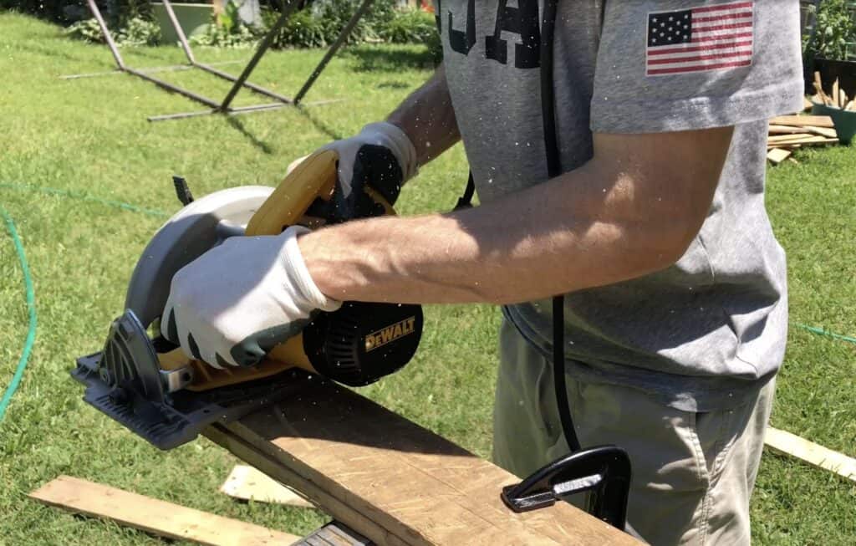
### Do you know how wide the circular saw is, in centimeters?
about 22.9 cm

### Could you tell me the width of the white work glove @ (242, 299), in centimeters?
about 13.6 cm

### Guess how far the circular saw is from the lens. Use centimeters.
about 123.7 cm

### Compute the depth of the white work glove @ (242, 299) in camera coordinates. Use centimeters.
about 113.4 cm

